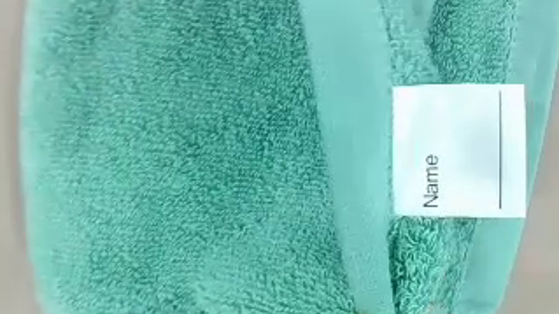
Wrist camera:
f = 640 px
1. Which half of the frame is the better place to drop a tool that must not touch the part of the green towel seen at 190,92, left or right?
Right.
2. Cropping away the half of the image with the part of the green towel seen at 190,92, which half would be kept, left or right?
Right.
